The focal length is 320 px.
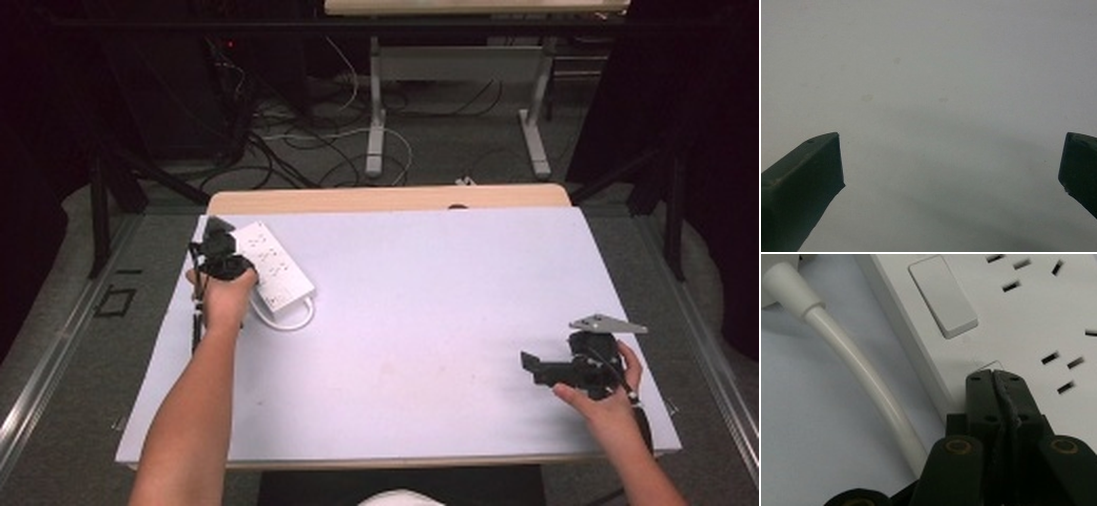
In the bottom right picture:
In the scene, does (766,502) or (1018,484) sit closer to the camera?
(1018,484)

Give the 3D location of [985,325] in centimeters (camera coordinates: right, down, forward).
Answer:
(2.1, -2.0, 11.7)

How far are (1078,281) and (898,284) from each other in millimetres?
72

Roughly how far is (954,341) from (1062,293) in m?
0.050

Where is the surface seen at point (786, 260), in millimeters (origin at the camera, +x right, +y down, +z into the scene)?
(-45, -38, 112)

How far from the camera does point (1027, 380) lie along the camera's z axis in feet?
0.376

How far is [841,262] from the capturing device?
0.141 metres

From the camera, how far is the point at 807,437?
12.4 centimetres

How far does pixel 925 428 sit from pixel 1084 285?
88mm

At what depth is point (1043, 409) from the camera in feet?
0.370

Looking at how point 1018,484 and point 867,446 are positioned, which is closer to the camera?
point 1018,484

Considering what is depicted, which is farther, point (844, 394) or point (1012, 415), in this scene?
point (844, 394)

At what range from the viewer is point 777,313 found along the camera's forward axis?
0.132m

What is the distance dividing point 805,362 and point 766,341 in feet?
0.053

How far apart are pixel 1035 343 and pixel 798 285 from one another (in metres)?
0.084

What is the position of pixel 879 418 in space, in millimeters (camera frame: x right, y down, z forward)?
(-19, 15, 129)

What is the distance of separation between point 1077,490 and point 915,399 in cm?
8.4

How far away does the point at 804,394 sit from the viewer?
12.7cm

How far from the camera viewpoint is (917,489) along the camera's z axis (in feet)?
0.196

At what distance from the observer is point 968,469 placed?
0.063 metres

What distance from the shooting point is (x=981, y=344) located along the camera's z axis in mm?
115
